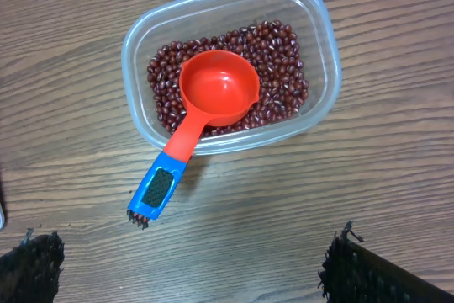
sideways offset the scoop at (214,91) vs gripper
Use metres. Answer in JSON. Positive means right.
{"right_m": 0.015}
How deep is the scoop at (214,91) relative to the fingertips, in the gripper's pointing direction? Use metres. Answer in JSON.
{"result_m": 0.167}
